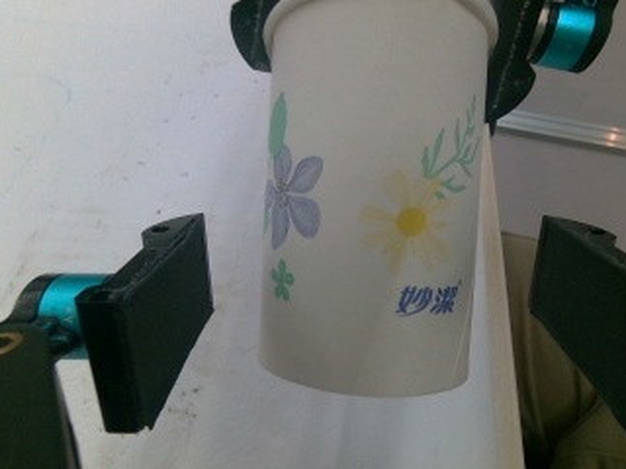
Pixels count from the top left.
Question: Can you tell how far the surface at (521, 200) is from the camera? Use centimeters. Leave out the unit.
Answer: 98.9

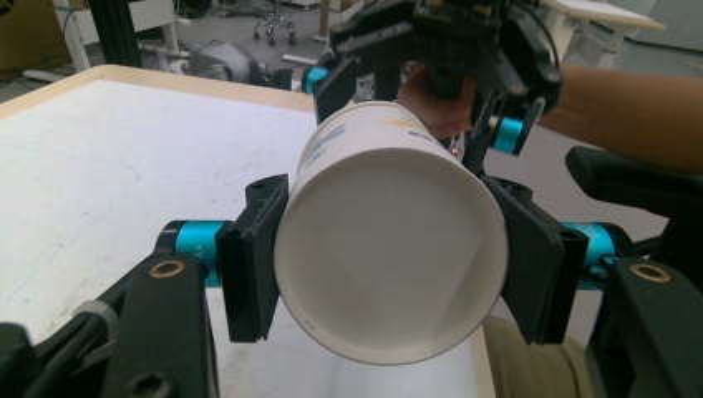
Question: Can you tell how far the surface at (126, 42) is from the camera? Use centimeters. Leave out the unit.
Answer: 118.2

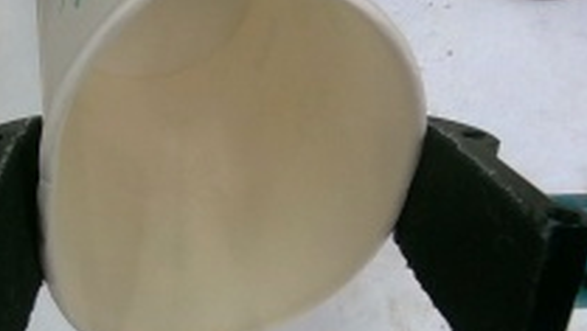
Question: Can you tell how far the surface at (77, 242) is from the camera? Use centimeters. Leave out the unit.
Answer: 9.3

